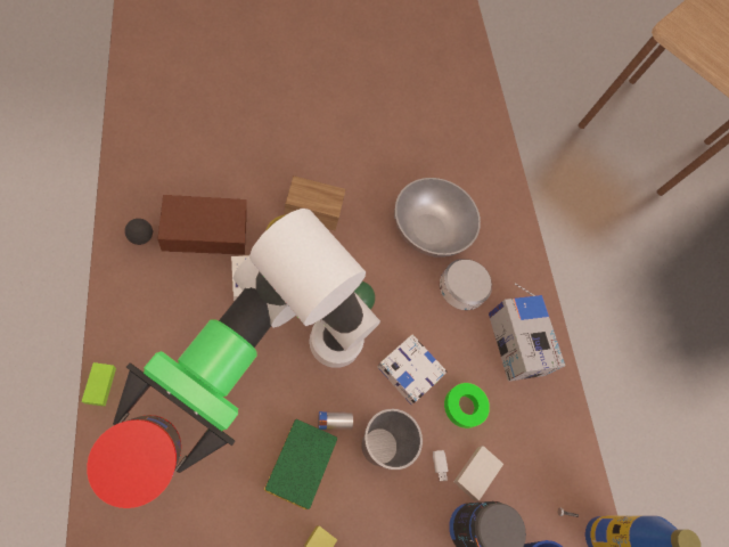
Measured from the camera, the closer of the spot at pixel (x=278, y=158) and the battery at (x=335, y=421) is the battery at (x=335, y=421).
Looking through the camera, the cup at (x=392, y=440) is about 83.2 centimeters away.
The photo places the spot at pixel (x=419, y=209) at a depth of 100.9 centimeters.
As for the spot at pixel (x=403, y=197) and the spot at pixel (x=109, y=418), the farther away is the spot at pixel (x=403, y=197).
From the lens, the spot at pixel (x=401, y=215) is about 98.1 centimeters away.
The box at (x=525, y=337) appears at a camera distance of 87.4 centimeters.
